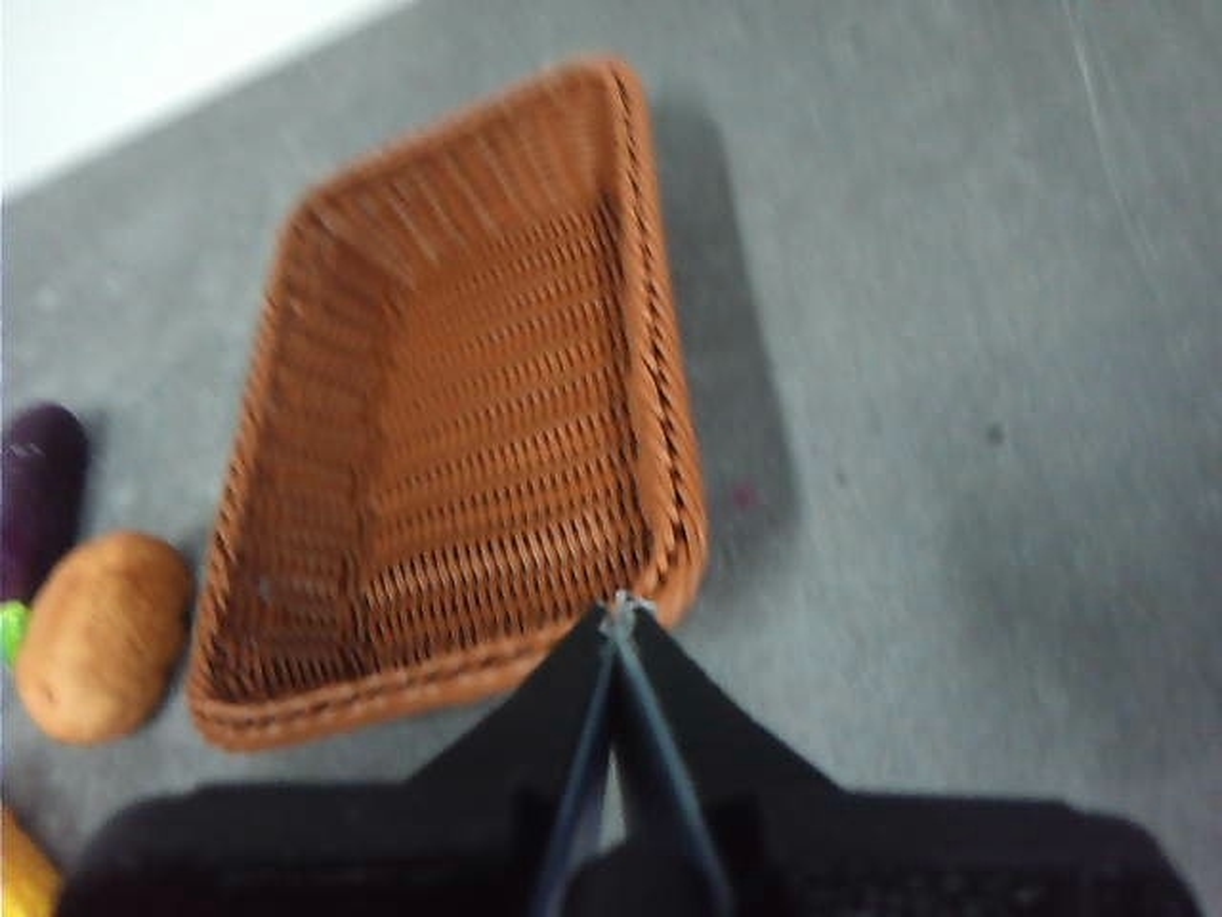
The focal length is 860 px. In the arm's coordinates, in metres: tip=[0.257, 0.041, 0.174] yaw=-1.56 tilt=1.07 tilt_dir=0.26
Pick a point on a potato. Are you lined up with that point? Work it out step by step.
Potato: pixel (105, 633)
Where the gripper would land if lowered vertically: (841, 849)
Gap right in the picture ~ -0.278 m
Gap up in the picture ~ 0.093 m
Picture right, in the arm's axes = (cos(yaw), sin(yaw)) = (cos(-1.56), sin(-1.56)) = (0.011, -1.000)
Picture up, in the arm's axes = (-sin(yaw), cos(yaw)) = (1.000, 0.011)
Move = gap right * picture right + gap up * picture up = -0.278 * (0.011, -1.000) + 0.093 * (1.000, 0.011) = (0.090, 0.279) m
Target = tip + move = (0.257, 0.041) + (0.090, 0.279) = (0.347, 0.320) m
Length of the move = sqrt(0.090**2 + 0.279**2) = 0.293 m
Lined up (within 0.02 m)? 0.293 >= 0.02, so no
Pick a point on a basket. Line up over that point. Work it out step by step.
Basket: pixel (459, 409)
Where the gripper would land if lowered vertically: (841, 849)
Gap right in the picture ~ -0.142 m
Gap up in the picture ~ 0.192 m
Picture right, in the arm's axes = (cos(yaw), sin(yaw)) = (cos(-1.56), sin(-1.56)) = (0.011, -1.000)
Picture up, in the arm's axes = (-sin(yaw), cos(yaw)) = (1.000, 0.011)
Move = gap right * picture right + gap up * picture up = -0.142 * (0.011, -1.000) + 0.192 * (1.000, 0.011) = (0.190, 0.144) m
Target = tip + move = (0.257, 0.041) + (0.190, 0.144) = (0.447, 0.185) m
Length of the move = sqrt(0.190**2 + 0.144**2) = 0.238 m
Lined up to begin with (within 0.02 m)? 0.238 >= 0.02, so no
